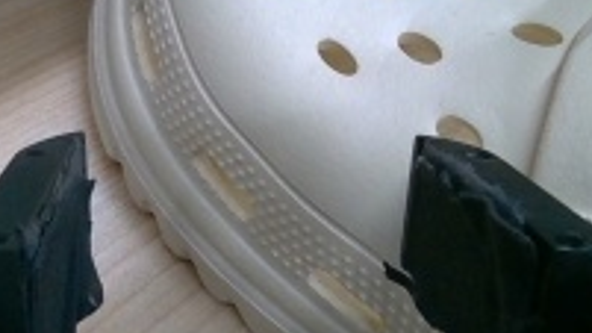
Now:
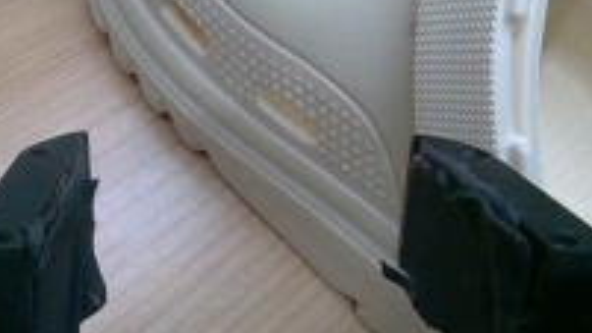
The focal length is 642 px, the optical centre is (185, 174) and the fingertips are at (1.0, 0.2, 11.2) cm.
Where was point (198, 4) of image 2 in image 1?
[242, 169]
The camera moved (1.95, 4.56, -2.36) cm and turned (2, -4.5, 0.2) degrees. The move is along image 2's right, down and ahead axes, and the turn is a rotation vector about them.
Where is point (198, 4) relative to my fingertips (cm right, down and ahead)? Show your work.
Match in image 1: (242, 169)
Lens distortion: small
Without the rotation = (242, 169) rotated by (-2, 4.5, -0.2) degrees = (293, 191)
Disparity in y = 191 − 4 = 187 px
Pixels from centre = 191 − 174 = 17 px
Depth = (focal length × move down − pixels from centre × move ahead) ÷ disparity = (642 × 4.56 − 17 × (-2.36)) ÷ 187 = (2927.52 − (-40.12)) ÷ 187 = 2967.64 ÷ 187 = 15.9 cm
Right of the camera = (x − centre x) × depth ÷ focal length = (198 − 185) × 15.9 ÷ 642 = 0.3 cm
Down from the camera = (y − centre y) × depth ÷ focal length = (4 − 174) × 15.9 ÷ 642 = -4.2 cm
From the fingertips = (right, down, depth) − fingertips = (0.3, -4.2, 15.9) − (1.0, 0.2, 11.2) = (-0.7, -4.4, 4.7) cm
Between the fingers? no
